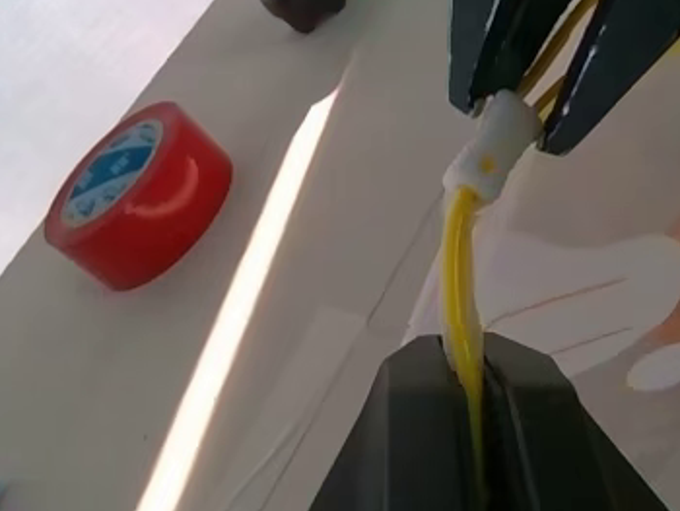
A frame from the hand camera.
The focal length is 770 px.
(1) Say the depth of the spot at pixel (554,133). Measure in m.
Solution: 0.088 m
(2) How far does the camera sit from the spot at pixel (544,20)? Measure in m.
Solution: 0.085 m
(3) Give me the range from the camera to the spot at pixel (187,261). Measure in m.
Solution: 0.441 m
(4) How far is the spot at pixel (554,133) located from the spot at pixel (372,284)? Measure in m.
Solution: 0.240 m
(5) Is the distance from the camera to the spot at pixel (372,284) smaller than the distance from the camera to the spot at pixel (271,269)? Yes or no?
Solution: yes
(6) how far apart the spot at pixel (350,317) and the spot at pixel (187,261)
Measure in m.
Solution: 0.152 m
